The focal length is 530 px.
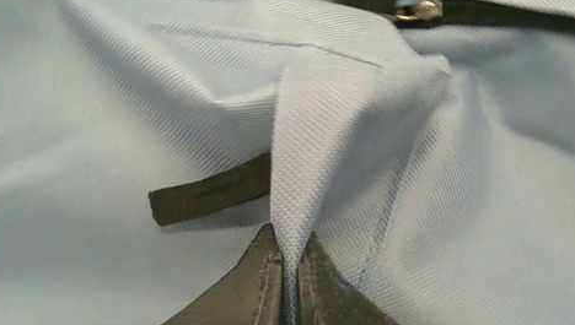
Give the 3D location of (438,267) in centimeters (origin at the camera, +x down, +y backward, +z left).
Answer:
(3.0, -14.7, -4.2)

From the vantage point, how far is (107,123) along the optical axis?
0.603ft

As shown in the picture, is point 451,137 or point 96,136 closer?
point 451,137

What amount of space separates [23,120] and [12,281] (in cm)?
5.6

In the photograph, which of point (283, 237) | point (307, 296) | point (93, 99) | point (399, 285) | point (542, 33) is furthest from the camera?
point (93, 99)

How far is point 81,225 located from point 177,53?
6.5 centimetres

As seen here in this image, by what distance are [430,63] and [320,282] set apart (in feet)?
0.280

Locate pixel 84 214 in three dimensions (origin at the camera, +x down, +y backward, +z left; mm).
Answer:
(17, -176, 67)

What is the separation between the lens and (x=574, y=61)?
6.31 inches

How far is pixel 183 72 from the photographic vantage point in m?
0.171

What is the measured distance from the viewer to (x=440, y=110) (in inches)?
6.27

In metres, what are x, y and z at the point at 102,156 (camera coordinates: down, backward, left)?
(-0.002, -0.180, 0.062)

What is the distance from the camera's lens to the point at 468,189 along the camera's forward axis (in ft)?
0.507

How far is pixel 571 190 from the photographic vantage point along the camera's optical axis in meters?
0.158

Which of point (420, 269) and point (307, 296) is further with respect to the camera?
point (420, 269)

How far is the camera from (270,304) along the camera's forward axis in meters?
0.090

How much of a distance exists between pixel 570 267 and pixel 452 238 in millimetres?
36

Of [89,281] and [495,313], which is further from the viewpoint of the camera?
[89,281]

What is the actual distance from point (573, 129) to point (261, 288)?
0.118 meters

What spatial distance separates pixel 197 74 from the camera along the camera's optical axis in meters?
0.171

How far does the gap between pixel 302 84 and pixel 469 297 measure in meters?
0.075

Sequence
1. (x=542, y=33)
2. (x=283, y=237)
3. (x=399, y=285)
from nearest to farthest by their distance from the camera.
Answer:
(x=283, y=237), (x=399, y=285), (x=542, y=33)

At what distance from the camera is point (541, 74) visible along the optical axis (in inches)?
6.42
